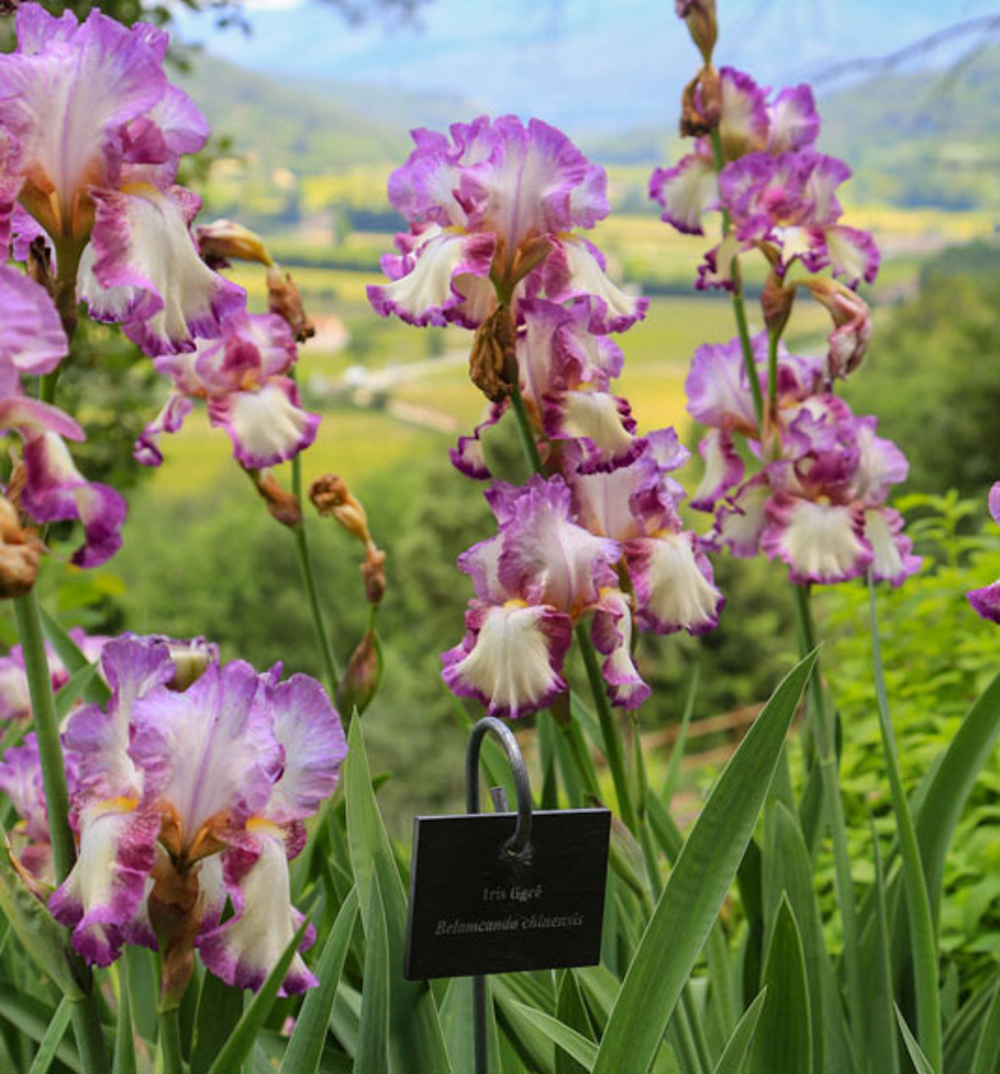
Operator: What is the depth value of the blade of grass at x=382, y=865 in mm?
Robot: About 1013 mm.
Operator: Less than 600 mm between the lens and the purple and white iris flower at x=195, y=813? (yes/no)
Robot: no
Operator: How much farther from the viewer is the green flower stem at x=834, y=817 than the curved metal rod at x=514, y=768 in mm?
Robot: That's about 348 mm.
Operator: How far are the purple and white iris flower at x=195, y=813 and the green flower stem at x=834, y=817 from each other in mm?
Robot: Around 506 mm, point to point.
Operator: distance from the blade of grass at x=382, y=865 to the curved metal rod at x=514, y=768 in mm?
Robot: ~112 mm
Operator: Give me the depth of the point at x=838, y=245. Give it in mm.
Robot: I'd say 1397 mm.
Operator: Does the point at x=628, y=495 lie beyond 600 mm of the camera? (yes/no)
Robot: yes
